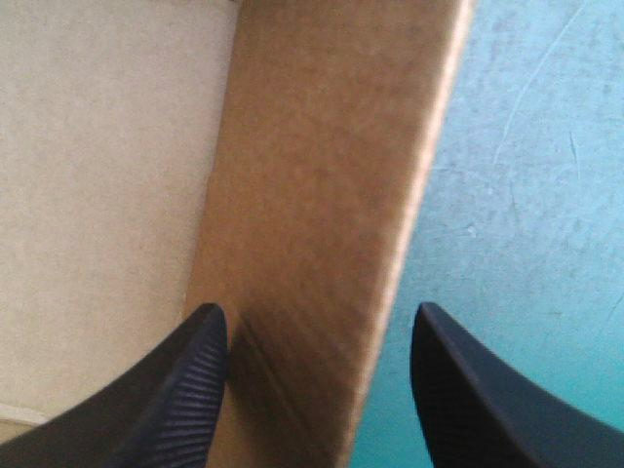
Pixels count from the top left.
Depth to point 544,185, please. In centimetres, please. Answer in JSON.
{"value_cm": 18}
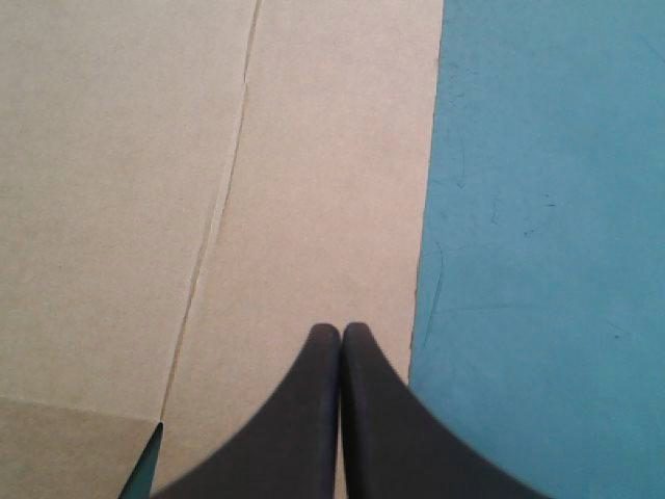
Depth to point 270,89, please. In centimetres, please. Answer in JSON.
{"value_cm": 27}
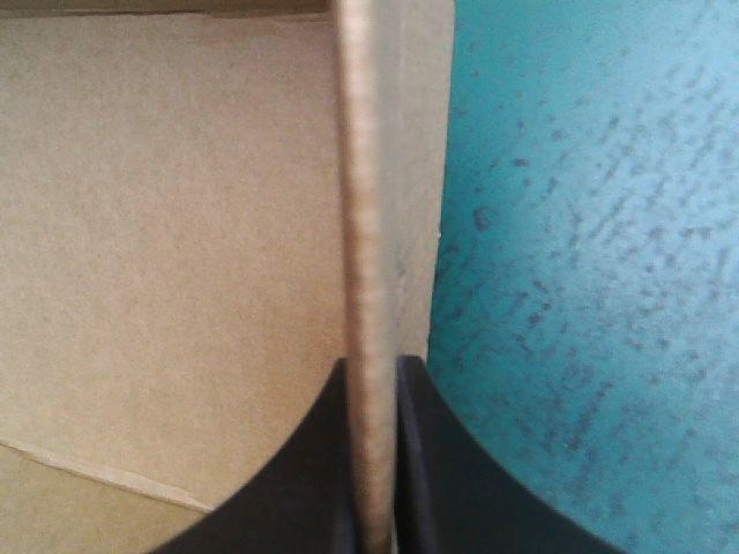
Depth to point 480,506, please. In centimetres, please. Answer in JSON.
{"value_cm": 7}
